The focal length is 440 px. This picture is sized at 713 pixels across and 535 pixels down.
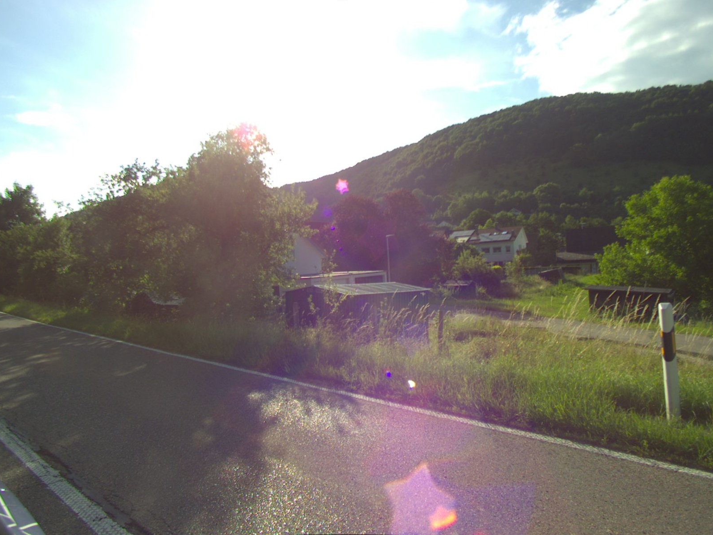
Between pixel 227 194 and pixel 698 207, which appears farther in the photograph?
pixel 698 207

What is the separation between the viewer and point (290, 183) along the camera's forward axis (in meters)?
11.7

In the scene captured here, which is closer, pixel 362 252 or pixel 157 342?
pixel 157 342

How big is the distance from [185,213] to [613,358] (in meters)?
11.0

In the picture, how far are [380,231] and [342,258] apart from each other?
6.56 metres

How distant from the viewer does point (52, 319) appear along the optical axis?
44.2 feet

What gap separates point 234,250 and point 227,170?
6.59 feet

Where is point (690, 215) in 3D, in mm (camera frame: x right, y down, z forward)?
(21546, -3290, 29283)

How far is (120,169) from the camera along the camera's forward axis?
17.1 m

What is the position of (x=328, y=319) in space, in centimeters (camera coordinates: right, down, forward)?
(-62, 112, 980)

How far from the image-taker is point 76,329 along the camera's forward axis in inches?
464

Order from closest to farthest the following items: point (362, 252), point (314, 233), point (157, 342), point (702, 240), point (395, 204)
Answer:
point (157, 342) → point (314, 233) → point (702, 240) → point (362, 252) → point (395, 204)

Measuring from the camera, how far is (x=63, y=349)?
338 inches

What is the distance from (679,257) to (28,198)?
4818cm

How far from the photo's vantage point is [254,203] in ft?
36.8

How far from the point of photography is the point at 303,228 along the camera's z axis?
1255 centimetres

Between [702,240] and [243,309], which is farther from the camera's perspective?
[702,240]

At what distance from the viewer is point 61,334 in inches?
428

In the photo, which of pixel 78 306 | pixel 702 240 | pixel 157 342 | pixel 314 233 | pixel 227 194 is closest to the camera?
pixel 157 342

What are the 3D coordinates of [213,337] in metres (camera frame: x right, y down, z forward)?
(-2.73, 1.29, 8.39)

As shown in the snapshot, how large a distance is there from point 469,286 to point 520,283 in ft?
53.7

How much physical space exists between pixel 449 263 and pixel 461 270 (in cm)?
693

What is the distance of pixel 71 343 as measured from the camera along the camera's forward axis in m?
9.27
